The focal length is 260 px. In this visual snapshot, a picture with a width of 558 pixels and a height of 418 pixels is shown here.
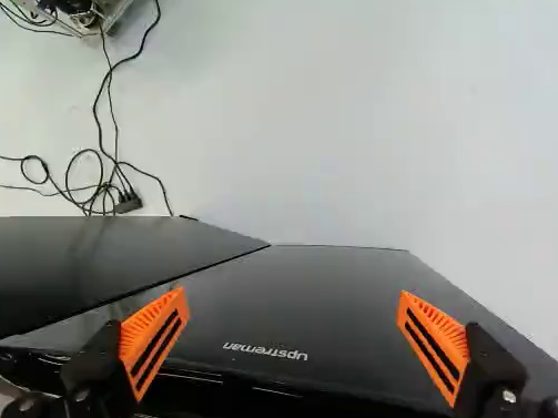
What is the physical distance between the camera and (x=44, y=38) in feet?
4.312

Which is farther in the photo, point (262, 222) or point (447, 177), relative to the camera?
point (262, 222)

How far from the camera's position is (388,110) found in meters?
0.862

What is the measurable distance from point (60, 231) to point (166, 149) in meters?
0.638

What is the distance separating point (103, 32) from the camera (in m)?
1.142

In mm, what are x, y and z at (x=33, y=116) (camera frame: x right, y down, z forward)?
(-1149, -427, 1336)

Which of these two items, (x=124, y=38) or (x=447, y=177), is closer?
(x=447, y=177)

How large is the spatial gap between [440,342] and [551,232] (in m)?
0.924

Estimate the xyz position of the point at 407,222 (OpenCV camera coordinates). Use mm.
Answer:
(414, 43, 829)

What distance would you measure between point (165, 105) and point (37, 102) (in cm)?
71.7

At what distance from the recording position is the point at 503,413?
8.2 centimetres

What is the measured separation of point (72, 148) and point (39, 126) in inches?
9.17

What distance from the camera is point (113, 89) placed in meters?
1.194

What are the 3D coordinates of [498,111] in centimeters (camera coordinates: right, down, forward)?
(64.7, -28.7, 76.7)

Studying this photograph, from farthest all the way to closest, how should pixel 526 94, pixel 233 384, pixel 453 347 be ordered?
pixel 526 94 > pixel 233 384 > pixel 453 347

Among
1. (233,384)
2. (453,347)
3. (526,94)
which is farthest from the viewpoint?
(526,94)

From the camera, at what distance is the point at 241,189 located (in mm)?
1011

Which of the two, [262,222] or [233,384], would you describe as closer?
[233,384]

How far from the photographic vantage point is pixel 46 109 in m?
1.312

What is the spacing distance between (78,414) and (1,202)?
1878 mm

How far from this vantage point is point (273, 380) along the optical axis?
6.46 inches

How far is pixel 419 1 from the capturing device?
0.842m

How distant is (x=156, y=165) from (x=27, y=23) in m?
0.997
